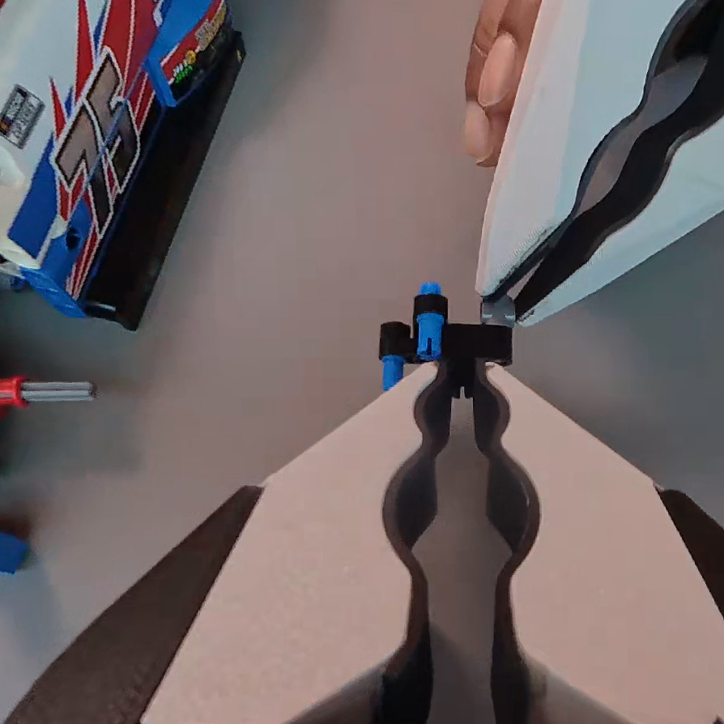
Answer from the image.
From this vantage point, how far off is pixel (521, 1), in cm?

Estimated at 14.5 centimeters.

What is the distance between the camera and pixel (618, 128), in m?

Roughly 0.129 meters from the viewpoint.

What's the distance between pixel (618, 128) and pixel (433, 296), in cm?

5.0 centimeters

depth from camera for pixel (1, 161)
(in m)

It's about 0.153 meters away.

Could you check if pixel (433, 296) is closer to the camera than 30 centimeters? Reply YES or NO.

YES

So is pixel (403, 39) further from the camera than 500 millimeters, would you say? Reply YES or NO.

NO

